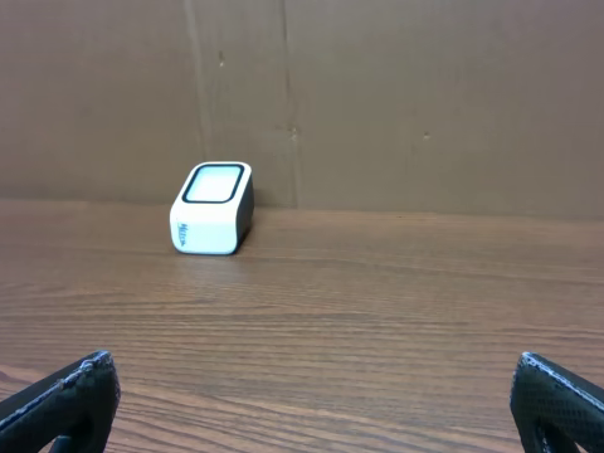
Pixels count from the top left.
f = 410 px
1. Now find how far the surface at column 242, row 407 is from the surface at column 359, row 132. Measure in millimeters. Tell me briefly.
I'd say 412 mm.
2. Between the surface at column 278, row 253 and the surface at column 242, row 407, which is further from where the shot was taken? Tell me briefly.
I'd go with the surface at column 278, row 253.
3. Checking: how far is the surface at column 413, row 425 from the surface at column 598, row 337 (millimeters)? Tell me briefly.
Approximately 200 mm.
4. Which is the more distant of the surface at column 42, row 400 and the surface at column 413, row 425? Tell me briefly.
The surface at column 413, row 425, I'd say.
5. What's the camera depth reading for the surface at column 215, row 176 (millimeters)? Tell me briefly.
567 mm from the camera.
6. Estimate how far from the lens the surface at column 359, row 132 is. Measure in millimeters. Tell me briefly.
Estimated at 593 mm.
7. Looking at this photo, what's the depth of the surface at column 598, row 337 (millimeters)? Tell me briefly.
Depth: 354 mm.
